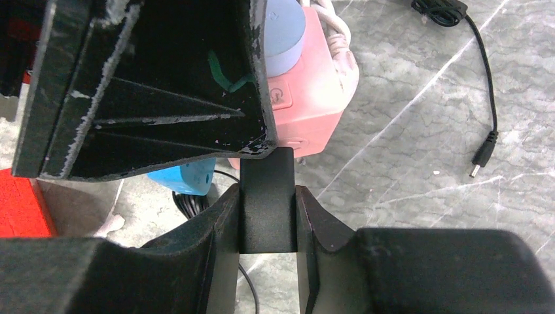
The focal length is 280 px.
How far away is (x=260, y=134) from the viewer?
110 millimetres

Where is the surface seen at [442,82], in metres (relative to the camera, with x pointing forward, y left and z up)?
(0.200, -0.113, 0.052)

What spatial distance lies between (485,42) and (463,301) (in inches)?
9.02

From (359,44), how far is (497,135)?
0.118 m

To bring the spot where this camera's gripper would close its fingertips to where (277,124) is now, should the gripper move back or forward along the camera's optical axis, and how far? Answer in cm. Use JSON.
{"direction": "back", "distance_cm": 2.9}

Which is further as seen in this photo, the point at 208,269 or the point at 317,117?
the point at 317,117

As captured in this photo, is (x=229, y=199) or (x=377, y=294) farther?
(x=229, y=199)

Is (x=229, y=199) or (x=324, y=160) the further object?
(x=324, y=160)

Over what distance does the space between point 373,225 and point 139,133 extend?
6.81 inches

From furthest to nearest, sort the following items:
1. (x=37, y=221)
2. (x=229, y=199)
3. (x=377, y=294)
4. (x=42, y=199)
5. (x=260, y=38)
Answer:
(x=42, y=199)
(x=37, y=221)
(x=229, y=199)
(x=260, y=38)
(x=377, y=294)

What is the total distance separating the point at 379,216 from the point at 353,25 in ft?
0.450

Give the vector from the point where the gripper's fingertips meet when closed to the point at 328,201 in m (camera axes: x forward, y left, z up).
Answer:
(0.057, -0.039, -0.014)

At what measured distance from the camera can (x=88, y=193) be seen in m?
0.210

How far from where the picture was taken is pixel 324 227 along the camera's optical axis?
0.288 ft

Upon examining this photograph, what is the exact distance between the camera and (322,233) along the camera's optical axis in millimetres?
82

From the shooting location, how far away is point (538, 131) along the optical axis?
200 millimetres

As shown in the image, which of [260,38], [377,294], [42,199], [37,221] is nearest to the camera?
[377,294]

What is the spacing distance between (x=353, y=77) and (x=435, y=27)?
0.092m

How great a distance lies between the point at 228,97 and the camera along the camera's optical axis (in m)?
0.087

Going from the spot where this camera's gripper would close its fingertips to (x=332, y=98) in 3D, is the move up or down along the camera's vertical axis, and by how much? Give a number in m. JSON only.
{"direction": "up", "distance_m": 0.043}

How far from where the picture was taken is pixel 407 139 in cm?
20.2

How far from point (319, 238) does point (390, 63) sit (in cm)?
16.5

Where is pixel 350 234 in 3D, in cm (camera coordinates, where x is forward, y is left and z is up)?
(8.2, -2.0, -2.3)

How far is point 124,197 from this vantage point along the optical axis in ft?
0.688

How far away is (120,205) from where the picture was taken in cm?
21.0

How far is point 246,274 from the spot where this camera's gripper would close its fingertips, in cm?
9.4

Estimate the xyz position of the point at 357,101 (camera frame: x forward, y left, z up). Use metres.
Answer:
(0.202, -0.053, 0.039)
